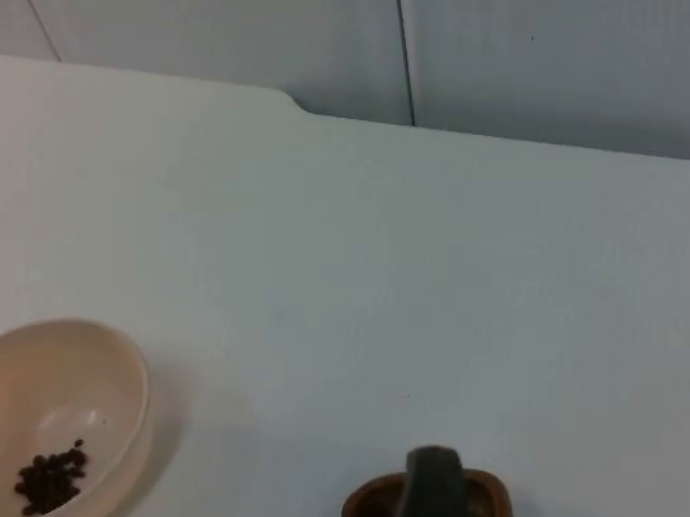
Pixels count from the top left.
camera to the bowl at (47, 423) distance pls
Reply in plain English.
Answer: 538 millimetres from the camera.
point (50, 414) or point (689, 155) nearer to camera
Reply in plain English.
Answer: Point (50, 414) is closest.
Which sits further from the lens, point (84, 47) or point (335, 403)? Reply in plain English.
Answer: point (84, 47)
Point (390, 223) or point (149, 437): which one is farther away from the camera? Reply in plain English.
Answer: I'd go with point (390, 223).
